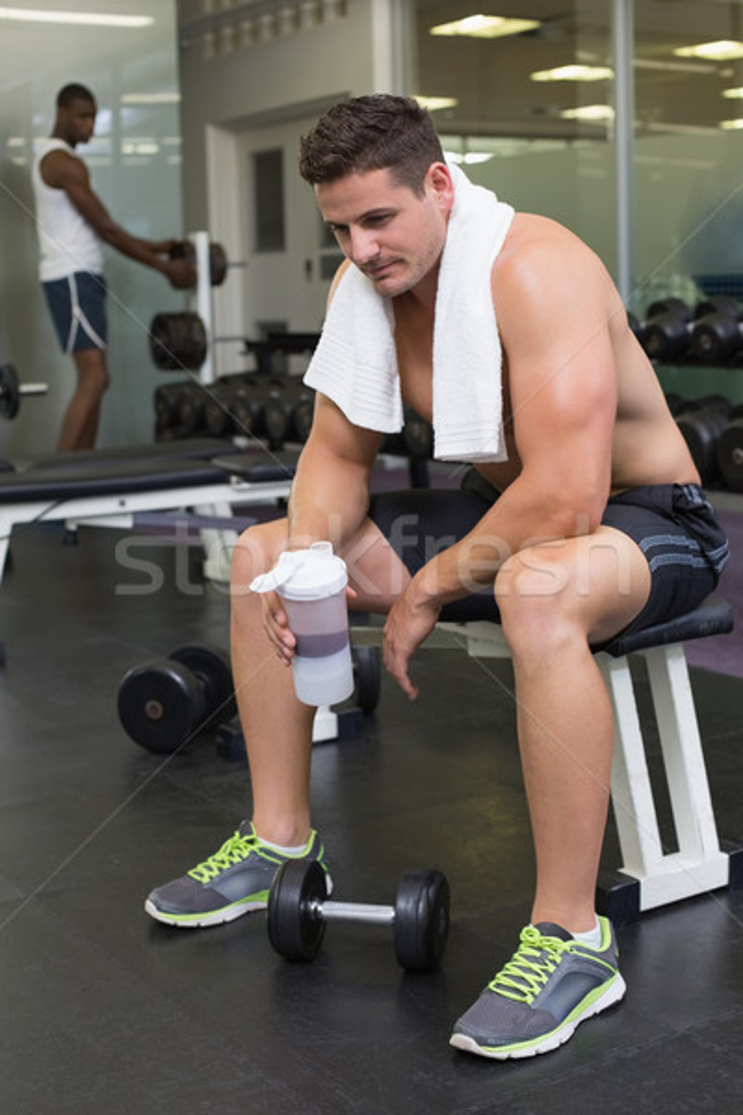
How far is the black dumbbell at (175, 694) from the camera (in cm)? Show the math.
Opposite edges: (120, 724), (232, 676)
Physical size ≈ 19.4 cm
Size in pixels = √((232 - 120)² + (724 - 676)²) = 122 px
Focal length ≈ 1370 px
Depth = focal length · physical size / size in pixels = 1370 · 19.4 / 122 = 217.9 cm
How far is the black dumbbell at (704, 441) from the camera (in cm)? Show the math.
Opposite edges: (721, 398), (703, 485)
Physical size ≈ 24.0 cm
Size in pixels = √((721 - 703)² + (485 - 398)²) = 89 px
Depth = focal length · physical size / size in pixels = 1370 · 24.0 / 89 = 369.4 cm
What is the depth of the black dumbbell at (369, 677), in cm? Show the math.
Opposite edges: (366, 647), (370, 716)
Physical size ≈ 11.9 cm
Size in pixels = √((370 - 366)² + (716 - 647)²) = 69 px
Depth = focal length · physical size / size in pixels = 1370 · 11.9 / 69 = 236.3 cm
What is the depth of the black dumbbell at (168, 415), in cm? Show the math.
Opposite edges: (167, 383), (165, 440)
Physical size ≈ 21.3 cm
Size in pixels = √((167 - 165)² + (440 - 383)²) = 57 px
Depth = focal length · physical size / size in pixels = 1370 · 21.3 / 57 = 511.9 cm
